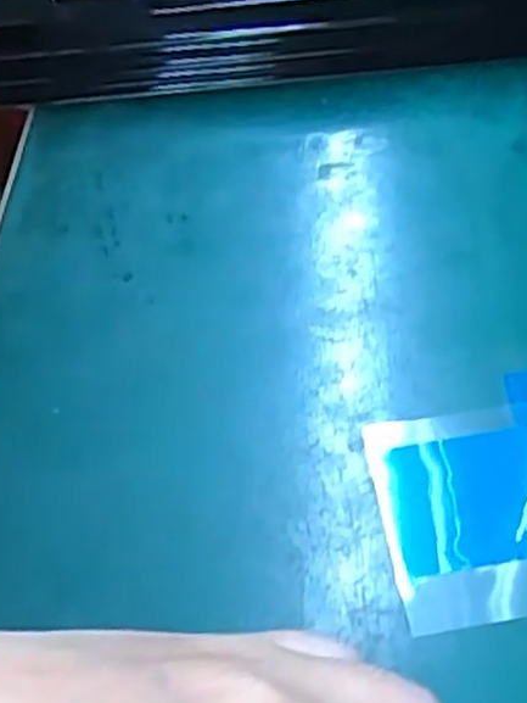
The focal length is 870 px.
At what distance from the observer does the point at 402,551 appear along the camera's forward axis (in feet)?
0.80

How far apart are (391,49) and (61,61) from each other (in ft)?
0.44

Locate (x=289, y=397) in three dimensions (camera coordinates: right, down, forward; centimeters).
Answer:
(0.8, 1.5, 27.6)

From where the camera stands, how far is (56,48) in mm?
352

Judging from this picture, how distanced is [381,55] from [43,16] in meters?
0.14

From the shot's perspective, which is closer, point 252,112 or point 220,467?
point 220,467

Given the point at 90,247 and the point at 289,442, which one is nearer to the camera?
the point at 289,442

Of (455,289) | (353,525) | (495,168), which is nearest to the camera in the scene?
(353,525)

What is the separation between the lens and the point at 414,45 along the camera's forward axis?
36.1cm

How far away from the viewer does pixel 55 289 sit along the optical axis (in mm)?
310

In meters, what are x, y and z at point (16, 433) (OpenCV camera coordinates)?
(-0.077, 0.025, 0.276)

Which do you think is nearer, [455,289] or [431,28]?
[455,289]

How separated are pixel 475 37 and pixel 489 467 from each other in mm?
195

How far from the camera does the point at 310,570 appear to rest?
0.795 ft

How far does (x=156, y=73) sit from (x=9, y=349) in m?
0.14

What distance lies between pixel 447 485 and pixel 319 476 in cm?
3.8

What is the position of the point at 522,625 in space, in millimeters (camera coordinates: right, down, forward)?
(69, 73, 228)

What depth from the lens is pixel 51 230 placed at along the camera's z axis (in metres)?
0.33

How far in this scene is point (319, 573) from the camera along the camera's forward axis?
0.24m

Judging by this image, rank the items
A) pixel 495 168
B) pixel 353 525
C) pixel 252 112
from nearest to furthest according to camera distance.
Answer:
1. pixel 353 525
2. pixel 495 168
3. pixel 252 112

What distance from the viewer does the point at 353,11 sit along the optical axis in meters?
0.34

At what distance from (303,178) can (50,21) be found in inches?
4.78

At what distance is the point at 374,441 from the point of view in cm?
26.4
